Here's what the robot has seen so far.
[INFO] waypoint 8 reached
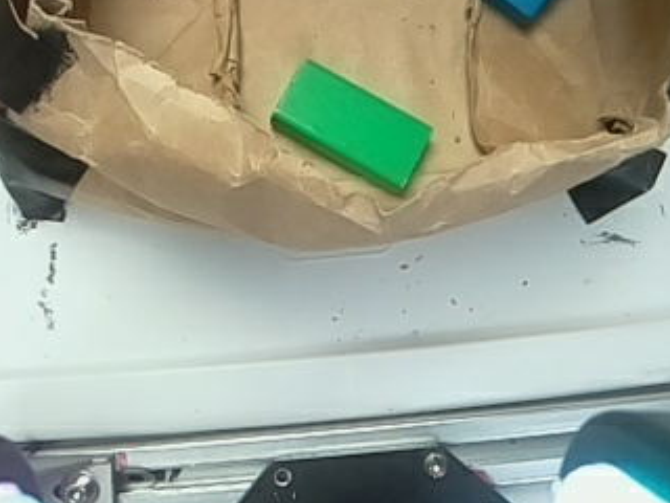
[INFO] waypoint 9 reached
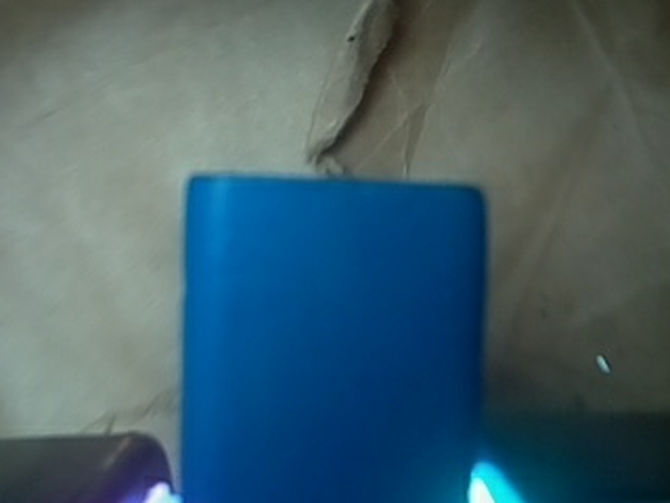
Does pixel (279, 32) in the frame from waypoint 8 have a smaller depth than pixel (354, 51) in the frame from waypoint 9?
no
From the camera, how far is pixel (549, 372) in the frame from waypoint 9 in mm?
127 mm
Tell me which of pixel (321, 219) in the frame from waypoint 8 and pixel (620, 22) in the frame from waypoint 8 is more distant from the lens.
pixel (620, 22) in the frame from waypoint 8
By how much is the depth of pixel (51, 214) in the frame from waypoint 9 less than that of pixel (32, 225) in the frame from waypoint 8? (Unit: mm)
155 mm
